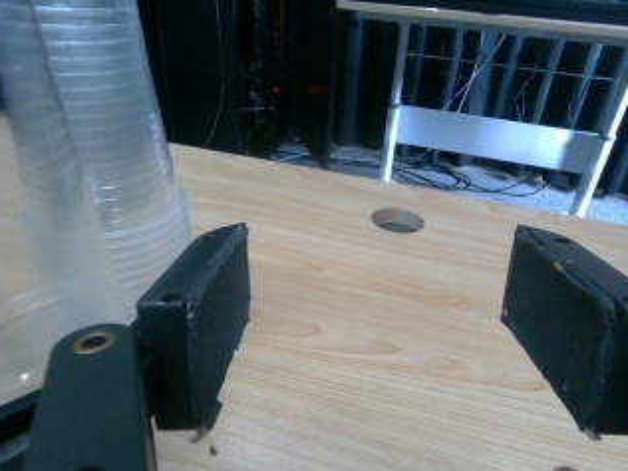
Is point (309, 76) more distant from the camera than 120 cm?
Yes
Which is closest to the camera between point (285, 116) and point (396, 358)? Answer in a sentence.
Checking point (285, 116) against point (396, 358), the one with less depth is point (396, 358).
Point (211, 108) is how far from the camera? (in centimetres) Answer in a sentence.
The depth at point (211, 108) is 157 cm.
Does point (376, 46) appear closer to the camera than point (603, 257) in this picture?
No
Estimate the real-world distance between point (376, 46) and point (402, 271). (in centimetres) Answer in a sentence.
The actual distance between point (376, 46) and point (402, 271) is close to 190 cm.
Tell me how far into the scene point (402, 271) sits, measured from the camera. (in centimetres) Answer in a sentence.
In camera coordinates, point (402, 271) has a depth of 33 cm.
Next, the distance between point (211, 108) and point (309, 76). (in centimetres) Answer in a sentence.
From point (211, 108) to point (309, 76) it is 50 cm.
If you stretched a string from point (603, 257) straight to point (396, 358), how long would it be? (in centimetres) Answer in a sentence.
The distance from point (603, 257) to point (396, 358) is 24 cm.
